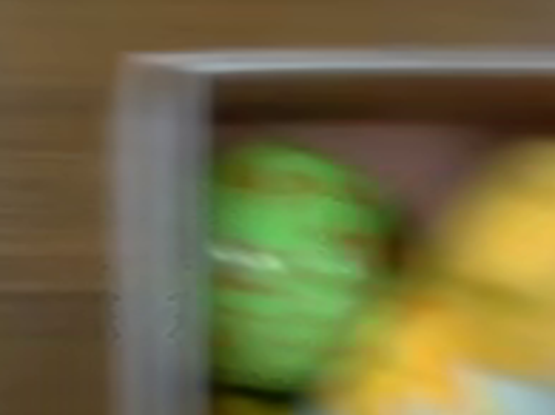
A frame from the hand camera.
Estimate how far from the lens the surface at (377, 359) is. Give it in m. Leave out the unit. 0.236
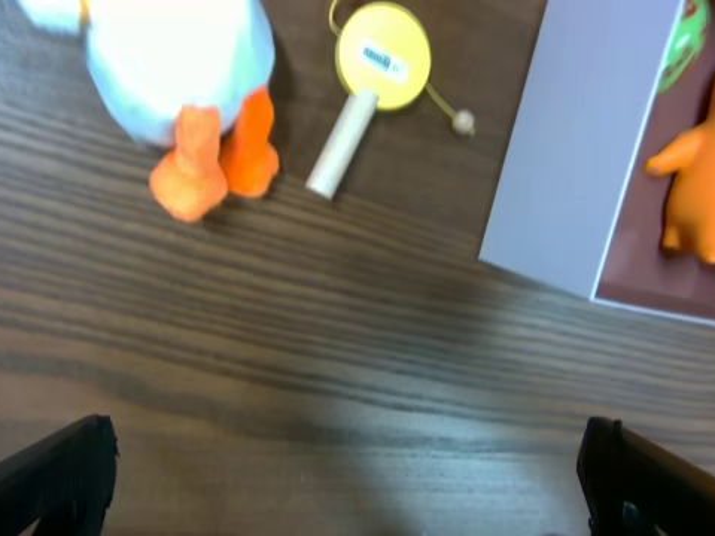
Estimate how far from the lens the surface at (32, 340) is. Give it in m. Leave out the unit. 0.229
